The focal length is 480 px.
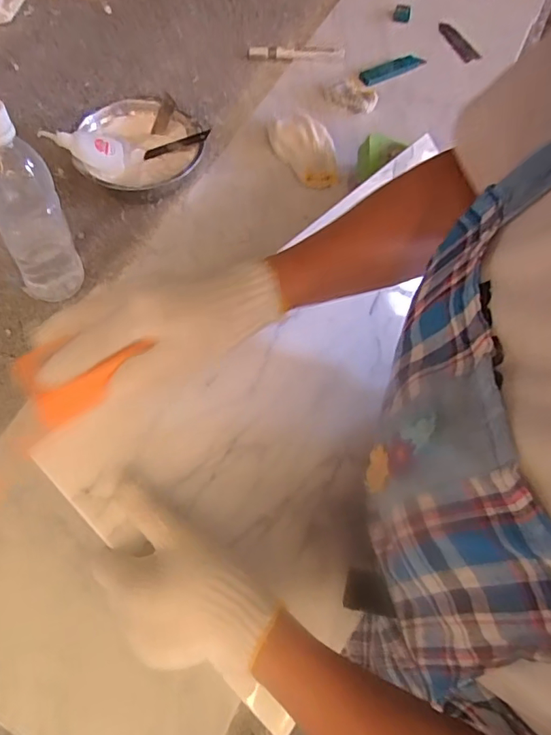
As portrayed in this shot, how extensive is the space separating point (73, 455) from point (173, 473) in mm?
78

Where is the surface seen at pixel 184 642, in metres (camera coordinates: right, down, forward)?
(-0.062, 0.183, 0.300)

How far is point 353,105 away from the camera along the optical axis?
29.07 inches

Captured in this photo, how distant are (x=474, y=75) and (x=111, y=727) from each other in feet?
3.175

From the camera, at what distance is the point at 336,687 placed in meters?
0.296

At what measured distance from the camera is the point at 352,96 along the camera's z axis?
745 mm

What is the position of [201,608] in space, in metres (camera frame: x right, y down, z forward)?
(-0.050, 0.158, 0.299)

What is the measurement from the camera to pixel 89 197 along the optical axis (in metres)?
0.612

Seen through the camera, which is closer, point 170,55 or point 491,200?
point 491,200

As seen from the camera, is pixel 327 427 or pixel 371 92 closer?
pixel 327 427

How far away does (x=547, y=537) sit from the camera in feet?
0.611

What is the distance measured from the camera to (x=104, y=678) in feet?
1.144

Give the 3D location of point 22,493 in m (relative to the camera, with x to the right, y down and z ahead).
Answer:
(-0.232, 0.117, 0.401)

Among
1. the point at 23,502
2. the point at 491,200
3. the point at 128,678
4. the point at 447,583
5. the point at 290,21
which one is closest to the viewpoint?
the point at 447,583

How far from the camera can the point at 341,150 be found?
72.1cm

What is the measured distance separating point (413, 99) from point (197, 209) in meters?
0.393

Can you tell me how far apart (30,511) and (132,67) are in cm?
66.7

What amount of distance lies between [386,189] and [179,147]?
1.088 feet

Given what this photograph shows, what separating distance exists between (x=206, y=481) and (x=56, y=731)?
0.220 meters

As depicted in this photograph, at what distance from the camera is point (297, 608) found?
401mm

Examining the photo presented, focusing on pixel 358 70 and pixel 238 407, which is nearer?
pixel 238 407

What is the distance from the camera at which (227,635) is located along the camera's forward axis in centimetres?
29.9

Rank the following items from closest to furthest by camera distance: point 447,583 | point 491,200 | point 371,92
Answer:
1. point 447,583
2. point 491,200
3. point 371,92
